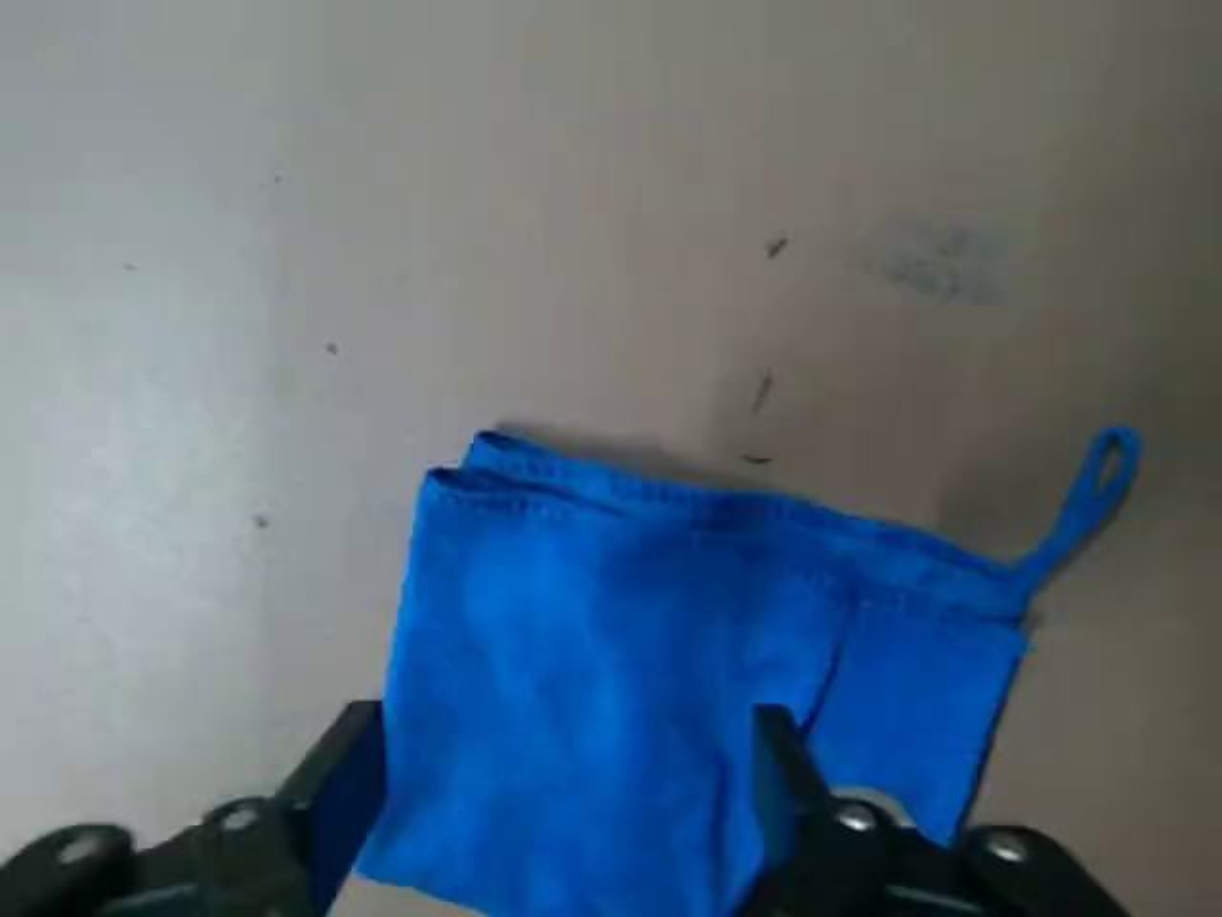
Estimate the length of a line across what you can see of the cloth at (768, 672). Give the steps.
Physical size: about 17.4 cm
Edge pixels: (389, 675), (1013, 671)
Apparent size = sqrt((1013 - 389)^2 + (675 - 671)^2) = 624 px
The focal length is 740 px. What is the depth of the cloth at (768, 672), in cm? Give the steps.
Distance = focal length * physical size / apparent size = 740 * 17.4 / 624 = 20.6 cm
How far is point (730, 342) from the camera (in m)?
0.19
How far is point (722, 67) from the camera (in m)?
0.18
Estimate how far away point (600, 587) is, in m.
0.20
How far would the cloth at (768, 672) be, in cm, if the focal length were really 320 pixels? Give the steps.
Distance = focal length * physical size / apparent size = 320 * 17.4 / 624 = 8.9 cm
